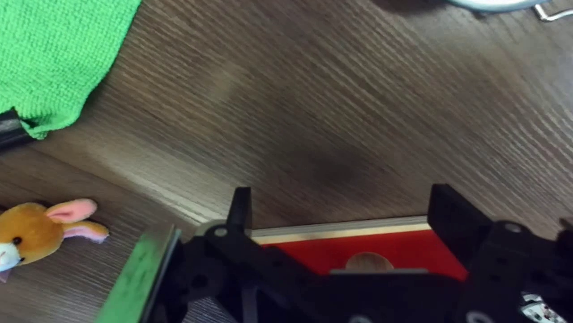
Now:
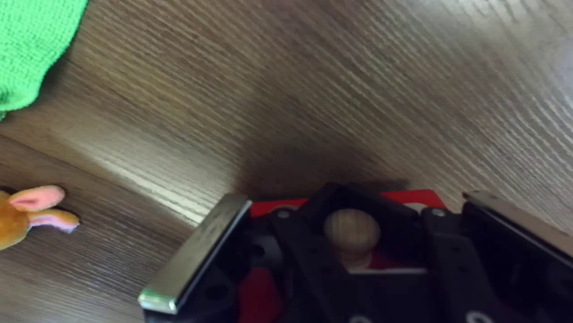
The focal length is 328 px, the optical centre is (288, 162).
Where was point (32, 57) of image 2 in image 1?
[76, 82]
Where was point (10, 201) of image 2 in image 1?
[47, 214]
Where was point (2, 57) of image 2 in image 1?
[49, 83]
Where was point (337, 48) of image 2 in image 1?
[352, 69]
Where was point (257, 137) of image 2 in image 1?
[277, 152]
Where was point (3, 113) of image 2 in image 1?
[46, 132]
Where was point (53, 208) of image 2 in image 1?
[85, 220]
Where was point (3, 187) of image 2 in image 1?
[39, 201]
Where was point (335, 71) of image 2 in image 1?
[350, 90]
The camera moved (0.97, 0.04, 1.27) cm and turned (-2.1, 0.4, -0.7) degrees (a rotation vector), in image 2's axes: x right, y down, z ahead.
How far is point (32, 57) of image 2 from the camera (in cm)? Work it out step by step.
Same point in image 1: (76, 82)
Lens distortion: small
With the camera's turn undone = (76, 82) rotated by (2.1, -0.4, 0.7) degrees = (72, 66)
Shift in x = 72 - 32 = 40 px
Pixels from centre = 72 - 288 = -216 px
Depth = (focal length * move right - pixels from centre * move ahead) / shift = (328 * 0.97 - (-216) * 1.27) / 40 = (318.16 - (-274.32)) / 40 = 592.48 / 40 = 14.8 cm
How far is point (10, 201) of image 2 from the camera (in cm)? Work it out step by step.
Same point in image 1: (47, 214)
Lens distortion: small
With the camera's turn undone = (47, 214) rotated by (2.1, -0.4, 0.7) degrees = (44, 199)
Shift in x = 44 - 10 = 34 px
Pixels from centre = 44 - 288 = -244 px
Depth = (focal length * move right - pixels from centre * move ahead) / shift = (328 * 0.97 - (-244) * 1.27) / 34 = (318.16 - (-309.88)) / 34 = 628.04 / 34 = 18.5 cm
